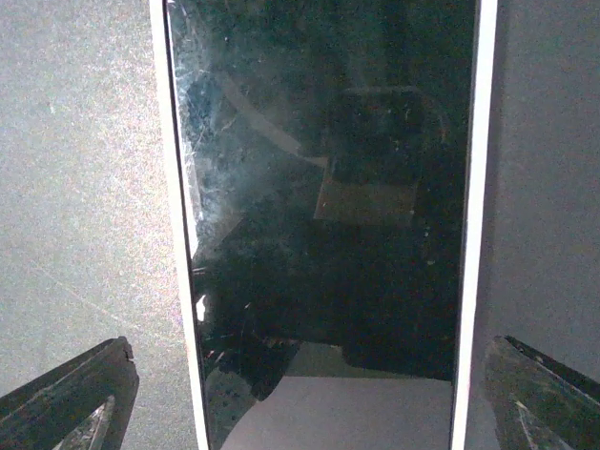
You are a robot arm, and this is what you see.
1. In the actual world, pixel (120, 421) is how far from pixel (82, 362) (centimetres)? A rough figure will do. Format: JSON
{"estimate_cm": 2}
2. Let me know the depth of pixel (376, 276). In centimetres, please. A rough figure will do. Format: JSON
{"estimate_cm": 10}
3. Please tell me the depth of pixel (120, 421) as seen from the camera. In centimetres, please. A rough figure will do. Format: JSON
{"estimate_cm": 9}
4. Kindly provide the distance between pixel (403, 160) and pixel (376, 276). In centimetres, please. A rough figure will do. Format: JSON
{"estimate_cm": 3}
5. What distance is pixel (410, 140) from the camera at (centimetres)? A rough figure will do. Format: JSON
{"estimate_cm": 9}
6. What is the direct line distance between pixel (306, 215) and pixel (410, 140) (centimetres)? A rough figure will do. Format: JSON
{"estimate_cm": 3}
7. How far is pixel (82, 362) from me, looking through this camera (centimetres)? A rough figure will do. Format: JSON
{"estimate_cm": 8}
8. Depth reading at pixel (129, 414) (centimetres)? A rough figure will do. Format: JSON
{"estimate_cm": 9}
